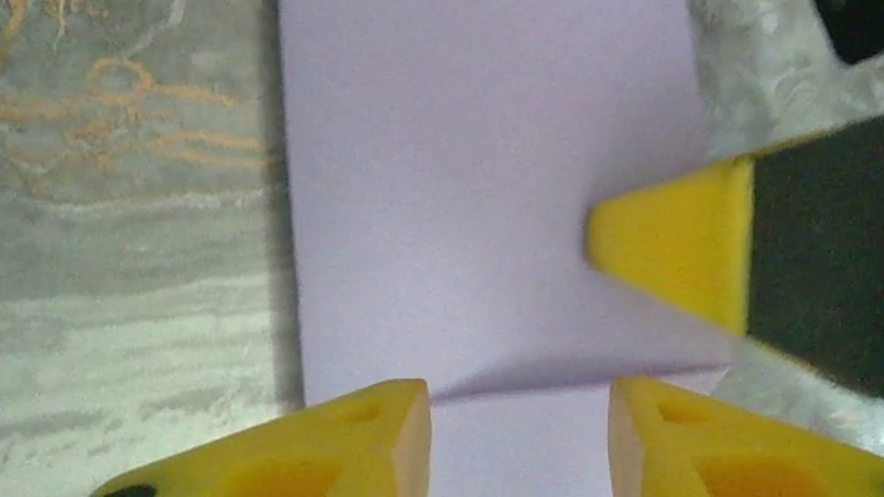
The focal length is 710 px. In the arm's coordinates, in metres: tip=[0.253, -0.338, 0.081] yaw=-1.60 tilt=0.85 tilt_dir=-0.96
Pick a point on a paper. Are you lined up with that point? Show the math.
Paper: at (488, 81)
Where the gripper would land if lowered vertically: (308, 336)
Gap right in the image: about 0.038 m
Gap up in the image: about 0.052 m
Image right, in the arm's axes = (cos(yaw), sin(yaw)) = (cos(-1.60), sin(-1.60)) = (-0.029, -1.000)
Image up, in the arm's axes = (-sin(yaw), cos(yaw)) = (1.000, -0.029)
Move = gap right * image right + gap up * image up = 0.038 * (-0.029, -1.000) + 0.052 * (1.000, -0.029) = (0.051, -0.040) m
Goal = tip + move = (0.253, -0.338) + (0.051, -0.040) = (0.304, -0.378) m
Distance to move = sqrt(0.051^2 + (-0.040)^2) = 0.065 m
Lined up (within 0.02 m)? 0.065 >= 0.02, so no
